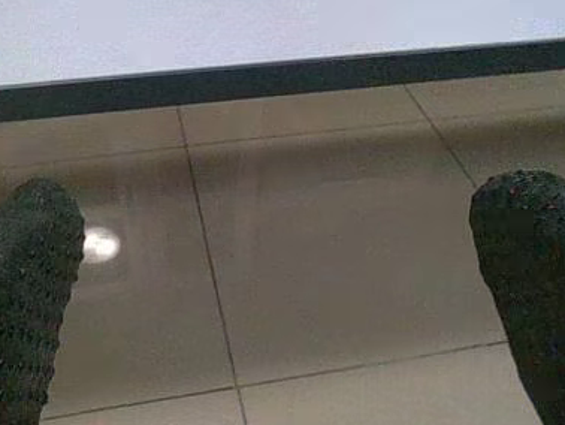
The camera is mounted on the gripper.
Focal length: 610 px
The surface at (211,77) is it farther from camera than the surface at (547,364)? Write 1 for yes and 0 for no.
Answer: 1
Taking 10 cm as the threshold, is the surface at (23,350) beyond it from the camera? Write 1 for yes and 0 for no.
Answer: 0
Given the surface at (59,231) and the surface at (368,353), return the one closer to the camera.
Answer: The surface at (59,231).
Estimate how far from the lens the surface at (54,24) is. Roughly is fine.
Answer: 22 cm.
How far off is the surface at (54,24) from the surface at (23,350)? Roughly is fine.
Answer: 18 cm.
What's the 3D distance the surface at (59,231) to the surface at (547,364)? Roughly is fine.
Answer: 7 cm.
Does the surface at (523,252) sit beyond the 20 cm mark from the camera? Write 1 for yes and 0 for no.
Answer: 0
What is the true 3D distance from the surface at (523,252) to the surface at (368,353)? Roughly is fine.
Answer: 87 cm.
